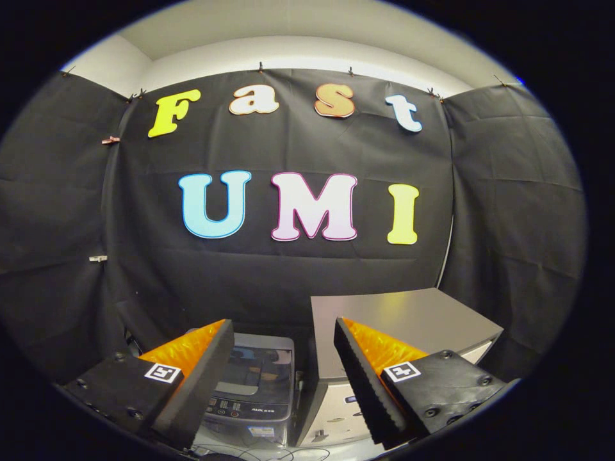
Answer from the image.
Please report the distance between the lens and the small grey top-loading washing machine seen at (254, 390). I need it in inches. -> approx. 12.9 inches
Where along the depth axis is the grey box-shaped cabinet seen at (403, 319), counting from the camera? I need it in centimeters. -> approx. 35.5 centimeters
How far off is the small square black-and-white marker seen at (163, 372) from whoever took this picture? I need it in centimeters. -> approx. 5.2 centimeters
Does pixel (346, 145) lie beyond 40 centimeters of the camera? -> yep
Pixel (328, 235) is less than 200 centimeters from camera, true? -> yep
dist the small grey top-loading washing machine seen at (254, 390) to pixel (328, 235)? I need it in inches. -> approx. 27.0 inches
